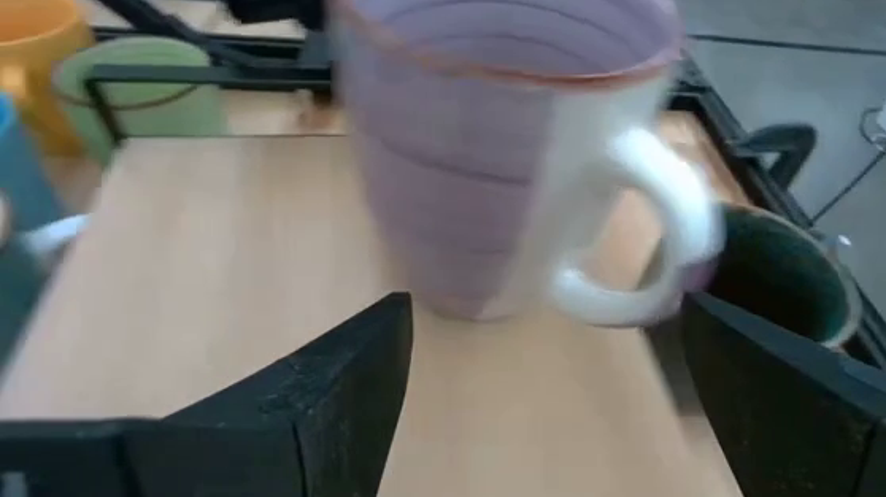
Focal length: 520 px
- How far away from the viewer does the lavender mug located at (505, 43) sit (cm)? Leave out the unit.
= 17.0
- Question for the scene: gripper goes 40 centimeters ahead in its facing direction — is the green mug located at (161, 108) still beyond it?
= no
- Relative move from jaws to the handle located at (647, 169) (cm)?
= 2.1 right, then 2.7 up, then 1.5 forward
